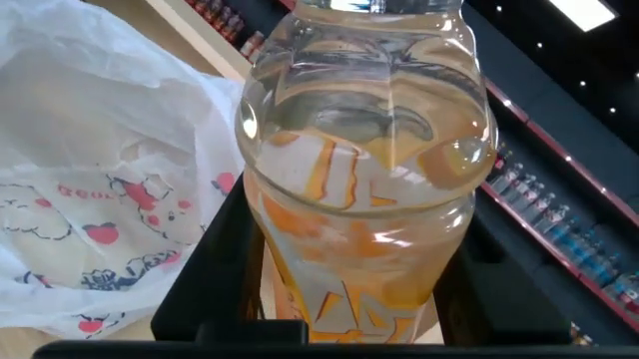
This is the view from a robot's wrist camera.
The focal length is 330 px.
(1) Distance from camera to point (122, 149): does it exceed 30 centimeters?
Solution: Yes.
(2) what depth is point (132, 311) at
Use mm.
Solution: Looks like 252 millimeters.
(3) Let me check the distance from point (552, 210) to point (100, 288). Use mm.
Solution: I get 2058 millimeters.
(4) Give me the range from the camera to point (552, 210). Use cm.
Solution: Roughly 174.4 centimeters.
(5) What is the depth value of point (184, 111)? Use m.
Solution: Depth: 0.399 meters.
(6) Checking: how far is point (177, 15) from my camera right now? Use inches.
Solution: It's about 19.4 inches away.
